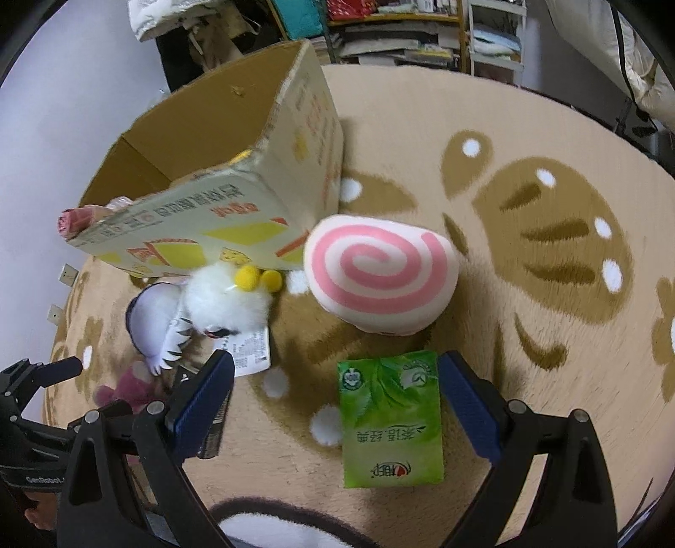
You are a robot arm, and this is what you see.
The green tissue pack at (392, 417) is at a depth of 11.3 cm.
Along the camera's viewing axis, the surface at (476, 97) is 23.0 cm out.
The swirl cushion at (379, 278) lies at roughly 11.9 cm from the camera.
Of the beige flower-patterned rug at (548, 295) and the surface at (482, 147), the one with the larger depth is the surface at (482, 147).
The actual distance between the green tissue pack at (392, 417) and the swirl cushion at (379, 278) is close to 6.9 cm.
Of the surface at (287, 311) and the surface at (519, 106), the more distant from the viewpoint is the surface at (519, 106).
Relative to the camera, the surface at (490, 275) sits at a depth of 15.1 cm.
